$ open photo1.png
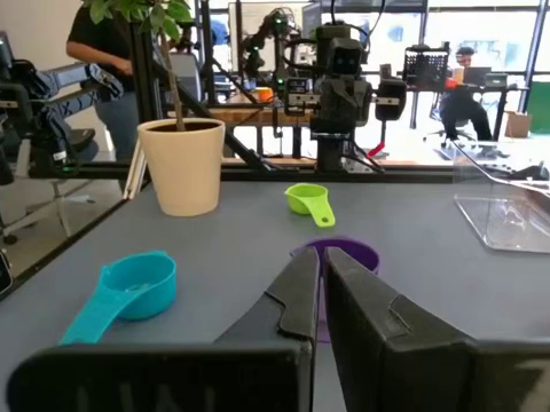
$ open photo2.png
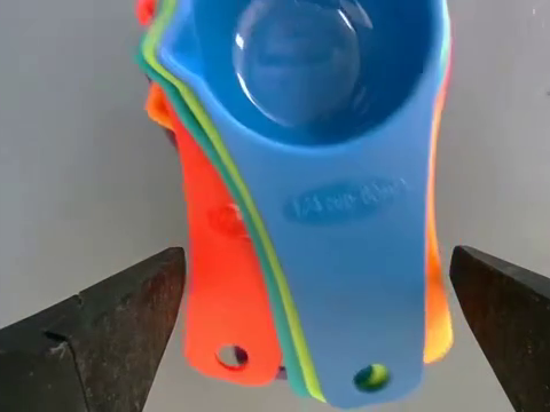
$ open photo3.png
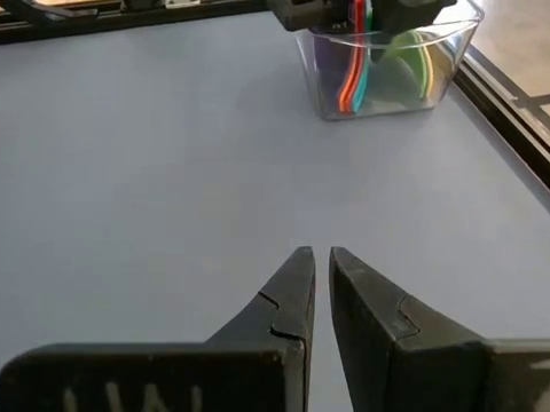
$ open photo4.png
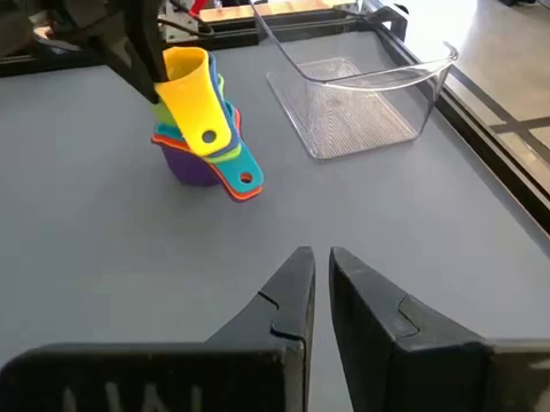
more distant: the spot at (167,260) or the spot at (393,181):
the spot at (393,181)
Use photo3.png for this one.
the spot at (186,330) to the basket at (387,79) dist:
305 mm
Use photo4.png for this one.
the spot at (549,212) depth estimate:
347 mm
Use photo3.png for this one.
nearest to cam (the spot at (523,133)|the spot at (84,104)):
the spot at (523,133)
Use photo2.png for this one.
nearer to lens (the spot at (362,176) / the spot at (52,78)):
the spot at (362,176)
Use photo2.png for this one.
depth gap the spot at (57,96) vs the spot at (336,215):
82 mm
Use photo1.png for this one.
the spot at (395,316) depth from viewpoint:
66 mm
